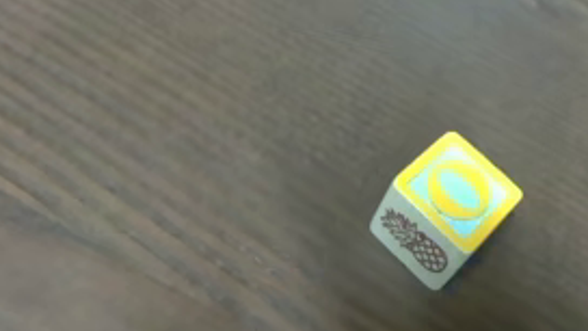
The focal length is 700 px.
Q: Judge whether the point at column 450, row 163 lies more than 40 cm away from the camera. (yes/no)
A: no
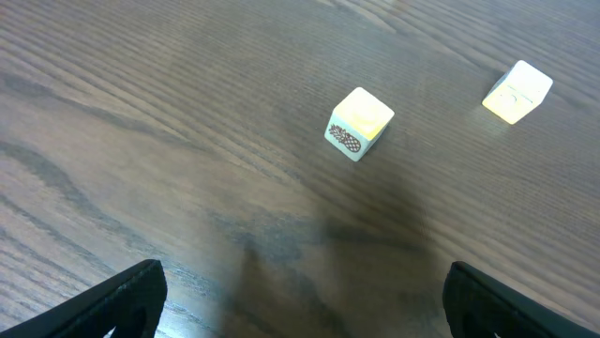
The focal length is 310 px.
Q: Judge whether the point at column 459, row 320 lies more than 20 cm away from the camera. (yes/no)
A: no
